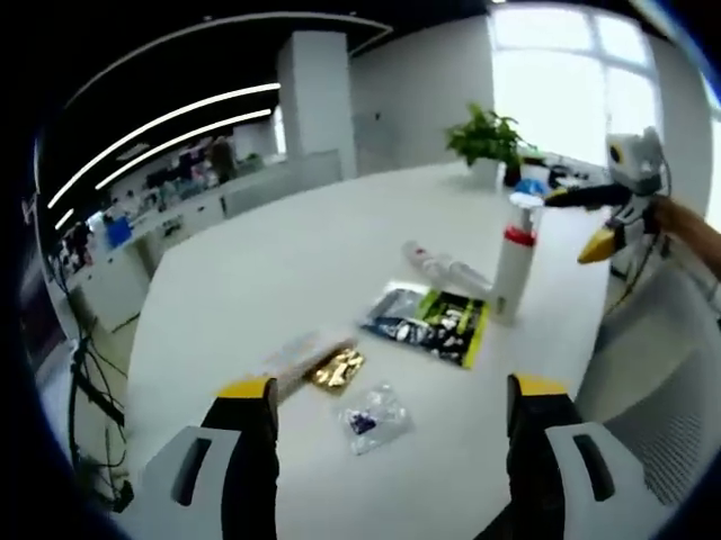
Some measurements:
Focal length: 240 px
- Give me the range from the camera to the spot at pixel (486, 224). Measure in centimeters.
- About 56.5 centimeters.
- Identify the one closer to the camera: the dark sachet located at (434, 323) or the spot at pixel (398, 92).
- The dark sachet located at (434, 323).
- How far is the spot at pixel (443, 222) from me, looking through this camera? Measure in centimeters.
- About 58.7 centimeters.
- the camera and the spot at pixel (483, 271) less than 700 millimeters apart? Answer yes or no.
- Yes.
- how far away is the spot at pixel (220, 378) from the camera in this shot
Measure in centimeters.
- About 23.9 centimeters.
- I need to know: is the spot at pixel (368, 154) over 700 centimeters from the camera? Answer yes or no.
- No.
